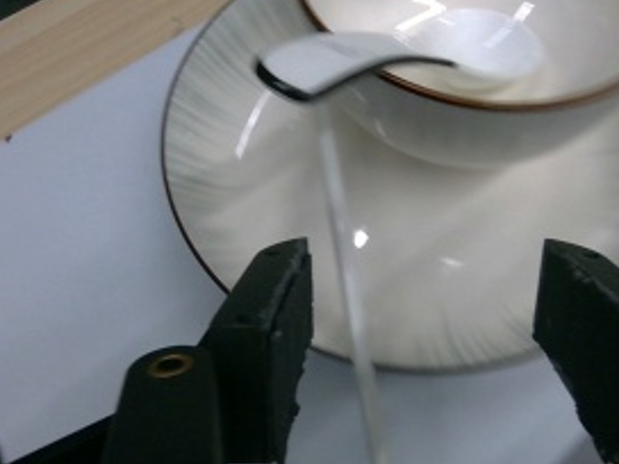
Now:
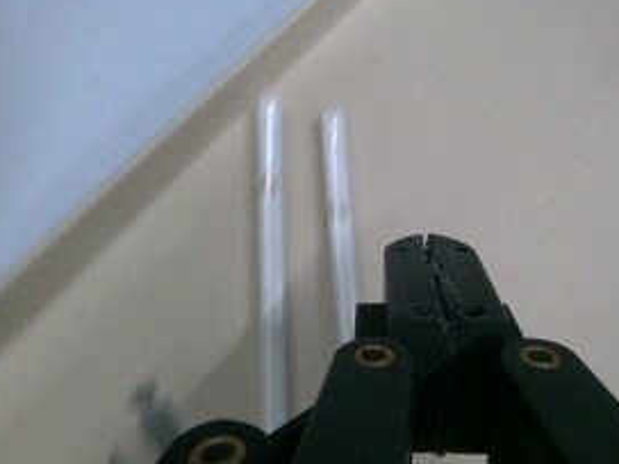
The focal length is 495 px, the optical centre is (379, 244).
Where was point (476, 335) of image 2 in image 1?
on the gripper
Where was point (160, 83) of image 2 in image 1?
out of view
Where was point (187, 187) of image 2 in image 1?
out of view
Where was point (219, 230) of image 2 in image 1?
out of view
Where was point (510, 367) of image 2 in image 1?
on the gripper
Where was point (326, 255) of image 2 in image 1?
out of view
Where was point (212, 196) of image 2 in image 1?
out of view
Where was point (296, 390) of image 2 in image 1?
out of view
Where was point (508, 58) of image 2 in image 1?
out of view
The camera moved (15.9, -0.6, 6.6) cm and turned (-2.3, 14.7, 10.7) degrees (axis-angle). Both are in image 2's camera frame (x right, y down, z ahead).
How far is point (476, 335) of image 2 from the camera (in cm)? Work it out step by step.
Match in image 1: it moves with the camera, so can't triangulate
Estimated depth ≈ 7.6 cm
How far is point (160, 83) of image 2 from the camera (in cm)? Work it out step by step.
Match in image 1: out of view, so can't triangulate
Estimated depth ≈ 15.9 cm
